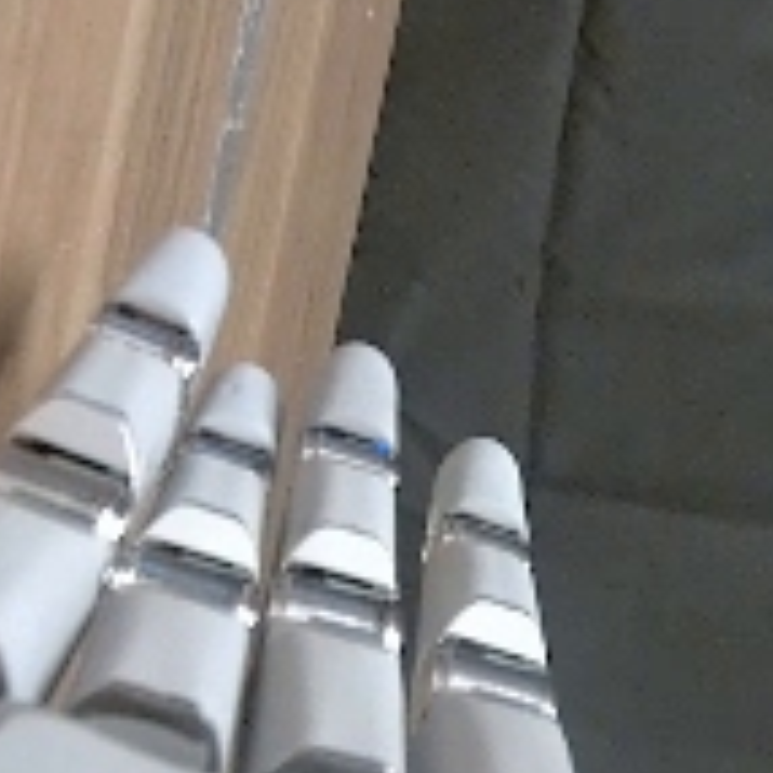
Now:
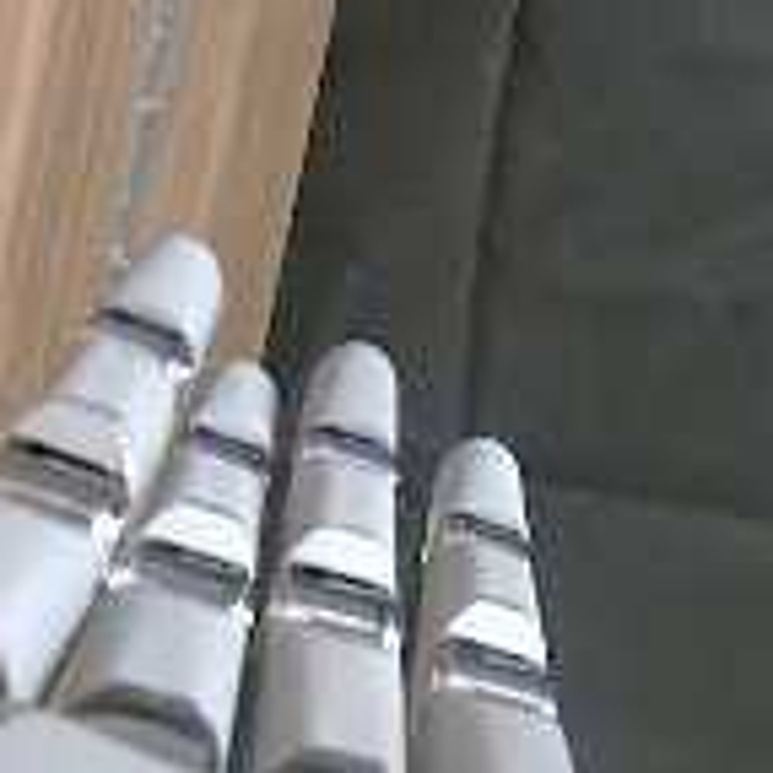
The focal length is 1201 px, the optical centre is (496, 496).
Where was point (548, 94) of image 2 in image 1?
[613, 105]
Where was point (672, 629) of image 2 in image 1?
[744, 648]
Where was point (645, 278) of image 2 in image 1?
[713, 290]
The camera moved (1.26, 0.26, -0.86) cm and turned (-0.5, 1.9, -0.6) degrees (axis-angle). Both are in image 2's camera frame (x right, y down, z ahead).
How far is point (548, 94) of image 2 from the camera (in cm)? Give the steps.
Match in image 1: (613, 105)
Lens distortion: small, but non-square pixels can throw off triangulation
Depth ≈ 56.5 cm
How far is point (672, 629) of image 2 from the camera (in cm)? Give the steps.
Match in image 1: (744, 648)
Lens distortion: small, but non-square pixels can throw off triangulation
Depth ≈ 59.4 cm
